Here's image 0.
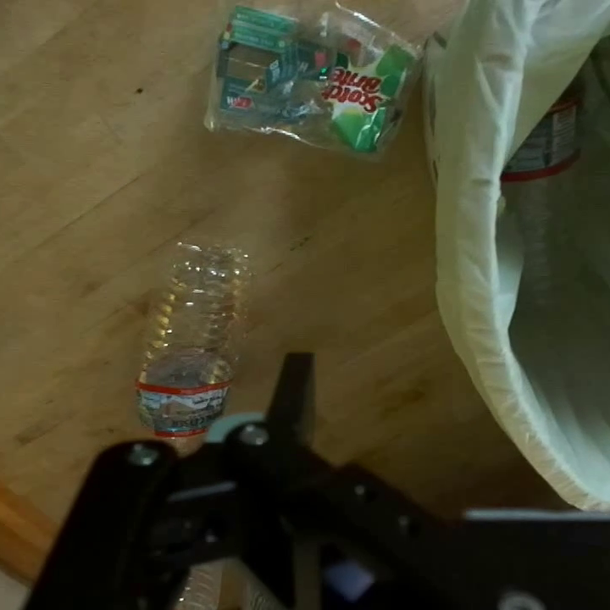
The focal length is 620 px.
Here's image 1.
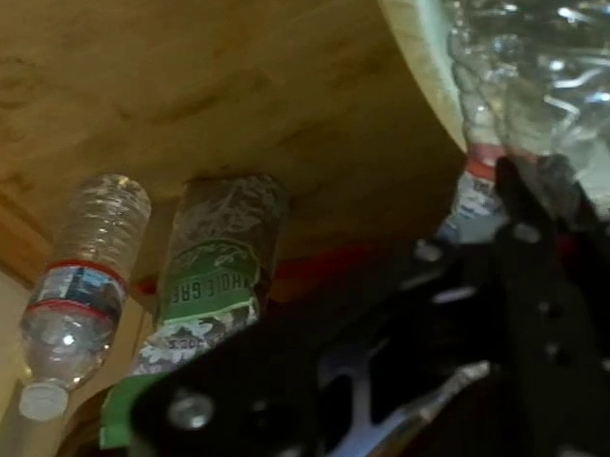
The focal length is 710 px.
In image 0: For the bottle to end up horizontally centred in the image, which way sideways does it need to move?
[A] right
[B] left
A
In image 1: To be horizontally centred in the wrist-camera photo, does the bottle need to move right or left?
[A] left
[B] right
B
